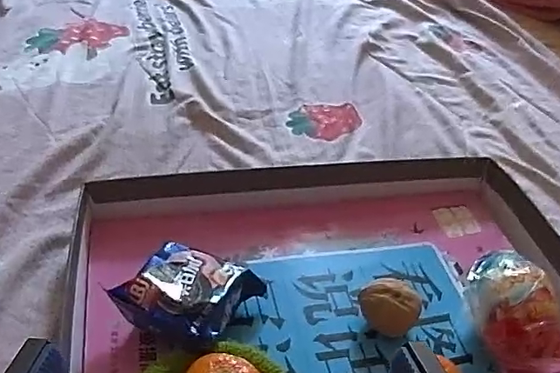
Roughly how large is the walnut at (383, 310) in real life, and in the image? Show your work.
Real span: about 3.0 cm
Endpoints: (370, 324), (409, 285)
Span in the image = sqrt((409 - 370)^2 + (324 - 285)^2) = 55 px
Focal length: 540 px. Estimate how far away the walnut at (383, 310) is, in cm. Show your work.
Depth = focal length * real span / span in the image = 540 * 3.0 / 55 = 29.5 cm
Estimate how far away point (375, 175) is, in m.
0.37
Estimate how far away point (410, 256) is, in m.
0.34
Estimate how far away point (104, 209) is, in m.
0.35
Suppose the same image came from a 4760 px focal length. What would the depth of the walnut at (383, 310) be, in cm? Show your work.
Depth = focal length * real span / span in the image = 4760 * 3.0 / 55 = 259.6 cm
